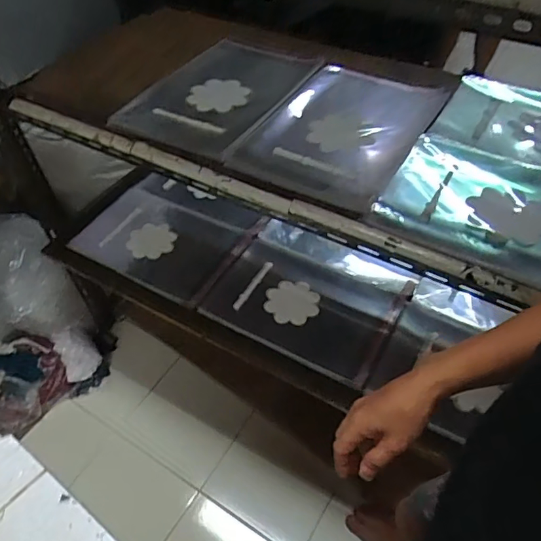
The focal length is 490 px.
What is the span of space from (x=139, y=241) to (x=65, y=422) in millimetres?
591

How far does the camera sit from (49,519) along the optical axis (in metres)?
0.504

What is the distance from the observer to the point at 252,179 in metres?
0.777

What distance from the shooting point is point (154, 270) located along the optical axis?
118.6cm

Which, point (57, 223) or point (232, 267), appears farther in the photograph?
point (57, 223)

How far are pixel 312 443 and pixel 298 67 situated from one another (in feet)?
3.064

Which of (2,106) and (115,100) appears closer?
(2,106)

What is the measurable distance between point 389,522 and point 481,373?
3.054 feet

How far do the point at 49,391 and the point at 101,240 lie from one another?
556 mm

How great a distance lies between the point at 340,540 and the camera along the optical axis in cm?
123.7

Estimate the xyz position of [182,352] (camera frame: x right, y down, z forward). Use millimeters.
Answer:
(-266, 246, 1487)

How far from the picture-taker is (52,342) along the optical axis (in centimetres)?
150.1

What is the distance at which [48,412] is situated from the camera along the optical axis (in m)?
1.390

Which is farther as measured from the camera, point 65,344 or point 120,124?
point 65,344

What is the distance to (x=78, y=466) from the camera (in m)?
1.382

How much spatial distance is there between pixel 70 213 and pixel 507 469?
3.835 feet

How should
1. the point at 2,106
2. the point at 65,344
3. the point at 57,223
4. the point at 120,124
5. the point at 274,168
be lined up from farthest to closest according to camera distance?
1. the point at 65,344
2. the point at 57,223
3. the point at 2,106
4. the point at 120,124
5. the point at 274,168

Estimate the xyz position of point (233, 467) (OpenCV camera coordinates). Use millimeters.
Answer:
(-99, 526, 1317)

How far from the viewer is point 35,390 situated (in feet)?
4.704

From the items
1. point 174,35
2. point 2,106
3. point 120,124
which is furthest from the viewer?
point 174,35

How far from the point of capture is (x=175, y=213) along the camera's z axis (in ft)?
4.283

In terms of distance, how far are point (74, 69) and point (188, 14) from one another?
0.298m

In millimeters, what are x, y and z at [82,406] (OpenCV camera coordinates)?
(-548, 396, 1435)
